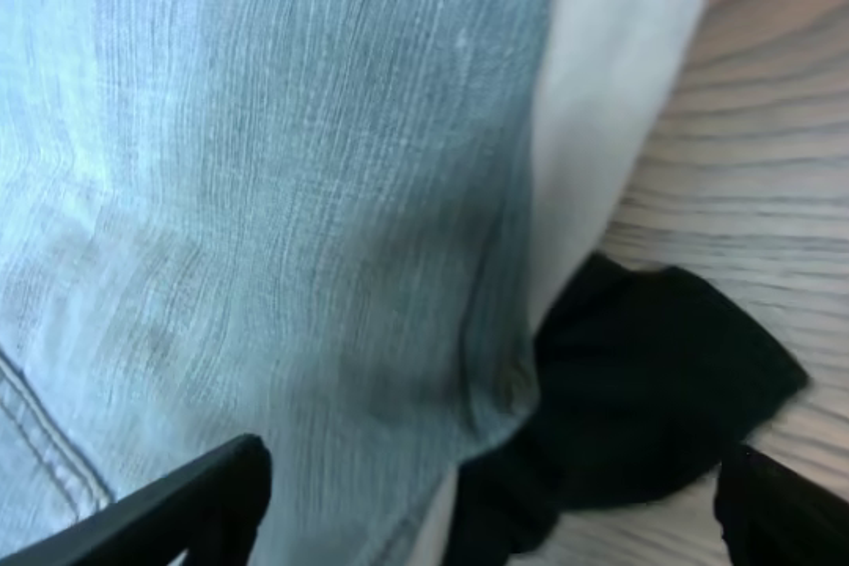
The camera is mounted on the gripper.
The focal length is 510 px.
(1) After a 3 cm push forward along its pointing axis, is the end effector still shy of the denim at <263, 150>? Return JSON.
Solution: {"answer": true}
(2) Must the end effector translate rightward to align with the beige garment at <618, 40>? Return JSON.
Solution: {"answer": true}
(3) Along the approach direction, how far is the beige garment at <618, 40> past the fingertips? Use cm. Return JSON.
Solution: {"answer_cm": 8.0}
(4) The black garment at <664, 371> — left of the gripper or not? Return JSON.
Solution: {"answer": false}
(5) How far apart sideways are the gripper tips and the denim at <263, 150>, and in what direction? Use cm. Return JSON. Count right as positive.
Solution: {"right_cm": -6.1}
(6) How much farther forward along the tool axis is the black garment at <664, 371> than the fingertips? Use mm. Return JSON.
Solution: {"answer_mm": 43}
